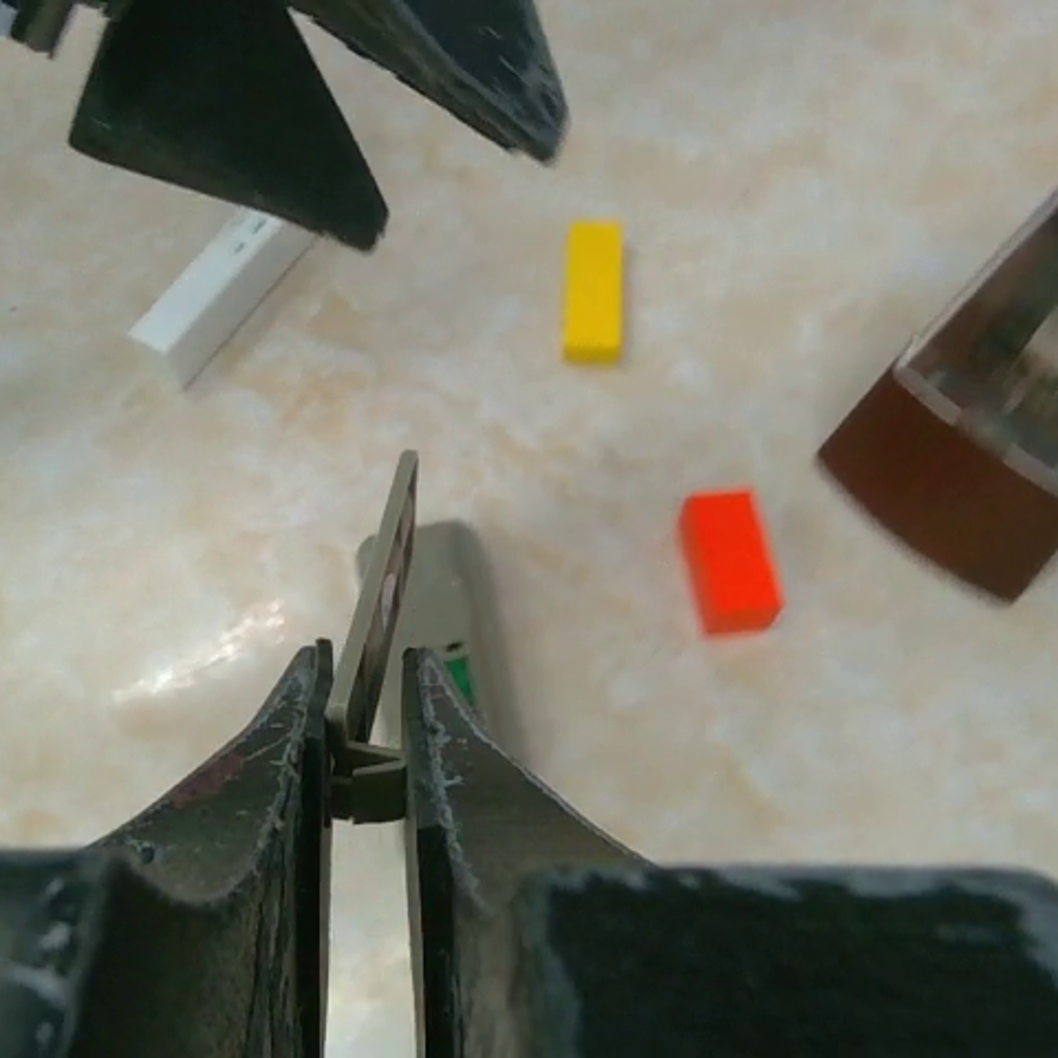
The distance between the lens and the chunky red-orange block at (x=719, y=523) is 36.2cm.
The width across the chunky red-orange block at (x=719, y=523) works out to 2.9cm.
In the real world, the longest dimension of the chunky red-orange block at (x=719, y=523) is about 5.3cm.
